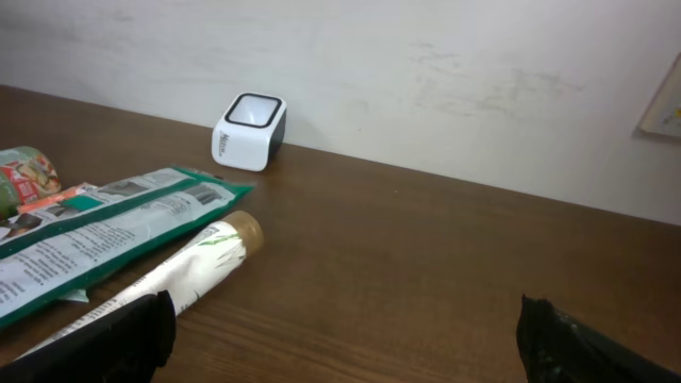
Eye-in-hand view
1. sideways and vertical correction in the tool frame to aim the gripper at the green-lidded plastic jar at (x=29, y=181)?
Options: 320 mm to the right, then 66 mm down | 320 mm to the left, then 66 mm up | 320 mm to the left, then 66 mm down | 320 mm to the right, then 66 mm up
320 mm to the left, then 66 mm down
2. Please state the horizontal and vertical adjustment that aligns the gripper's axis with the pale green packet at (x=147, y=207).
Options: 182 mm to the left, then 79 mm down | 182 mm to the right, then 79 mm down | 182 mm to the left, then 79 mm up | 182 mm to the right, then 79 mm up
182 mm to the left, then 79 mm down
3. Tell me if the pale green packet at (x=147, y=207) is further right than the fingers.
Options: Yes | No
No
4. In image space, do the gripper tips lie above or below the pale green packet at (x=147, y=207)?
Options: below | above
below
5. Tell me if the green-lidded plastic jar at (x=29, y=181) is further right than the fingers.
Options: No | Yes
No
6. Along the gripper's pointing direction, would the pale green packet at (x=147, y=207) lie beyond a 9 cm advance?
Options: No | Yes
Yes
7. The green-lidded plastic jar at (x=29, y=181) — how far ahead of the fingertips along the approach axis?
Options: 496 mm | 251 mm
251 mm
